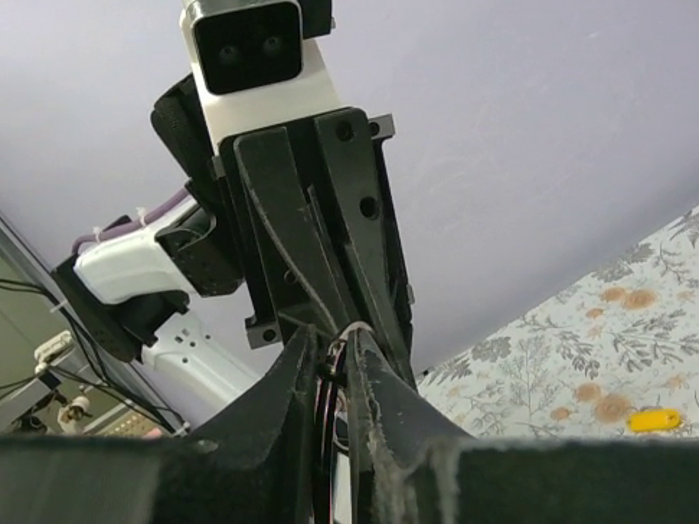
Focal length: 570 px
What is the true 3D distance from point column 444, row 357 to point column 669, row 267? ~34.5 cm
What is the true 3D distance from point column 284, row 386 to point column 606, row 265? ~79.5 cm
What is the true 3D distance from point column 669, row 65 to point column 607, row 66? ~9.3 cm
Nearer to camera: point column 232, row 32, or point column 284, row 386? point column 284, row 386
Range to point column 669, row 267? ~72.2 cm
Camera distance of point column 606, row 265? ~80.2 cm
Does point column 444, row 357 lie beyond 200 cm of the camera? Write 1 for yes and 0 for no. 0
